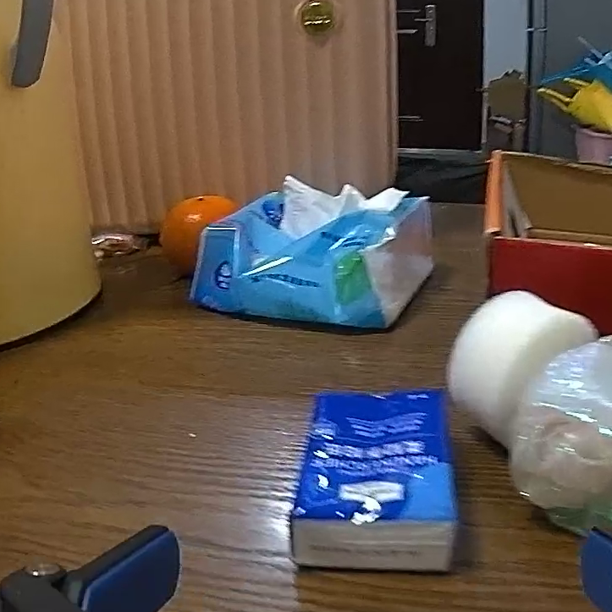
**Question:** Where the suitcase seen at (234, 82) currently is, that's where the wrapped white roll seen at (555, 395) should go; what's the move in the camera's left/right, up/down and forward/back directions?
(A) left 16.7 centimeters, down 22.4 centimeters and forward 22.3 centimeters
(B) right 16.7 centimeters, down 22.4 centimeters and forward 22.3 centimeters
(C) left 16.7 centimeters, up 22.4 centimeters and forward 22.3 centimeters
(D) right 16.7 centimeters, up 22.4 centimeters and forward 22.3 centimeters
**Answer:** (C)

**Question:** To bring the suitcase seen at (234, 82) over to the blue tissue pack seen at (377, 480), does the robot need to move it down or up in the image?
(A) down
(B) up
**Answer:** (A)

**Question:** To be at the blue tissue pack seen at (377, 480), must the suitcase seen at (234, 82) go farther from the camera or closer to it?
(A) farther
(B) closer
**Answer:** (B)

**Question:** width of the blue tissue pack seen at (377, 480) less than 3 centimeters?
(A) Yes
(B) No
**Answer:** (B)

